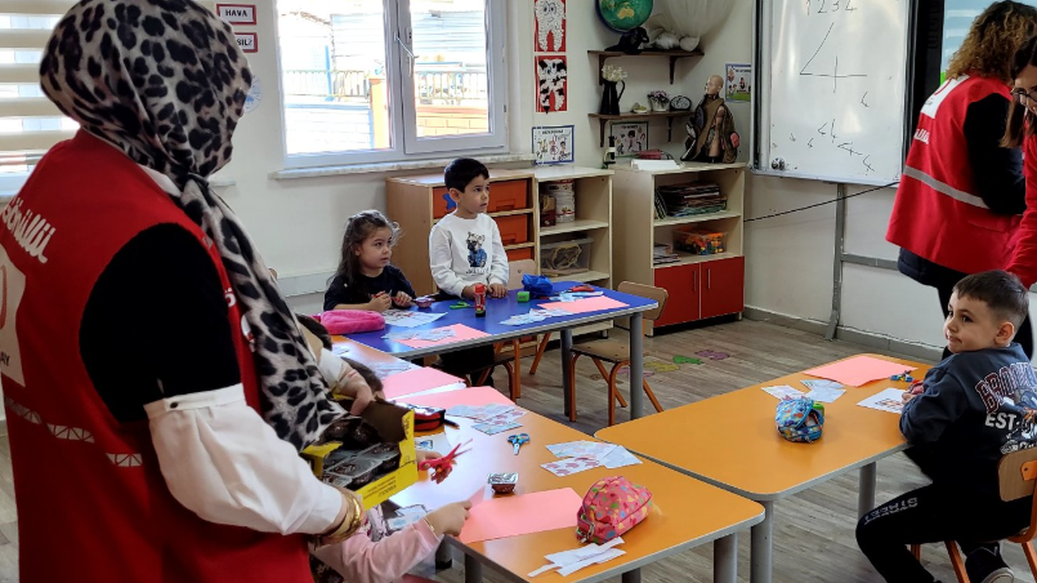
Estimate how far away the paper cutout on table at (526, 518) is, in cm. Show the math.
Opposite edges: (464, 523), (580, 504)
True size ≈ 25.1 cm
Apparent size = √((580 − 464)² + (523 − 504)²) = 118 px
Focal length ≈ 1100 px
Distance from the camera = focal length × true size ÷ apparent size = 1100 × 25.1 ÷ 118 = 234.0 cm
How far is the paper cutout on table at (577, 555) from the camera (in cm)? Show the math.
Opposite edges: (529, 575), (622, 550)
True size ≈ 18.8 cm
Apparent size = √((622 − 529)² + (575 − 550)²) = 96 px
Distance from the camera = focal length × true size ÷ apparent size = 1100 × 18.8 ÷ 96 = 215.4 cm
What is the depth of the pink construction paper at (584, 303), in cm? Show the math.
Opposite edges: (545, 304), (627, 303)
True size ≈ 31.7 cm
Apparent size = √((627 − 545)² + (304 − 303)²) = 82 px
Distance from the camera = focal length × true size ÷ apparent size = 1100 × 31.7 ÷ 82 = 425.2 cm
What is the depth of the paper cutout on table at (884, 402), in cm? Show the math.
Opposite edges: (859, 401), (902, 409)
True size ≈ 12.6 cm
Apparent size = √((902 − 859)² + (409 − 401)²) = 44 px
Distance from the camera = focal length × true size ÷ apparent size = 1100 × 12.6 ÷ 44 = 315.0 cm
